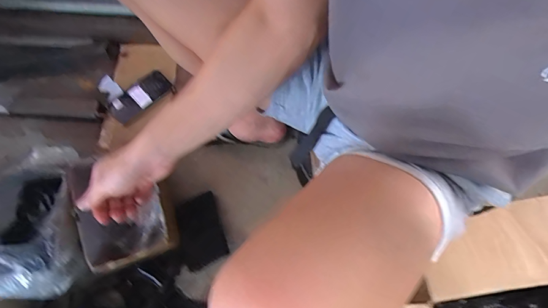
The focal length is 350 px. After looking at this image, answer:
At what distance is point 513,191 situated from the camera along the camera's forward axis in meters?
0.390

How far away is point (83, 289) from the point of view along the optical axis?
68.4 cm

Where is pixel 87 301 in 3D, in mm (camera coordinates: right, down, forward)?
(-349, 277, 658)

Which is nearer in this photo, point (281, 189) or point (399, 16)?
point (399, 16)

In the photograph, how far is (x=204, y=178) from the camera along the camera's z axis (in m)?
0.704

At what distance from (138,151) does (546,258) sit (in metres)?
0.630

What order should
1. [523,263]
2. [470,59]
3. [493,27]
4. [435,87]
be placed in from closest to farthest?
[493,27] < [470,59] < [435,87] < [523,263]

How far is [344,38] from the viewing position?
34.4cm

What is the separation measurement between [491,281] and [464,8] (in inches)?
18.15

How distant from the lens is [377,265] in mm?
279

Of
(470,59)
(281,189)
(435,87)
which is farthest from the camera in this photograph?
(281,189)

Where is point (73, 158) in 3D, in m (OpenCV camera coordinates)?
(-0.395, 0.009, 0.692)

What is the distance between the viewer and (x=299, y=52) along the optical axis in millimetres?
403

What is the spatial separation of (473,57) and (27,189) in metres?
0.826

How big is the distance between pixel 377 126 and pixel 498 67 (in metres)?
0.143

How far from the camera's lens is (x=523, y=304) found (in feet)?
1.982

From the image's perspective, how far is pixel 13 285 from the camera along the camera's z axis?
1.959 ft

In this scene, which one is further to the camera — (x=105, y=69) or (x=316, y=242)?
(x=105, y=69)

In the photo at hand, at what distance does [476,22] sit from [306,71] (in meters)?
0.251

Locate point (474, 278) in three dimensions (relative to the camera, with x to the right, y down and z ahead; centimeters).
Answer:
(31.3, 19.4, 54.8)

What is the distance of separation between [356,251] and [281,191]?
0.475 m

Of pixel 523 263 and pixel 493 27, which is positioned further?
pixel 523 263

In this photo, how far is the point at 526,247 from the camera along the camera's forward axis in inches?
22.25
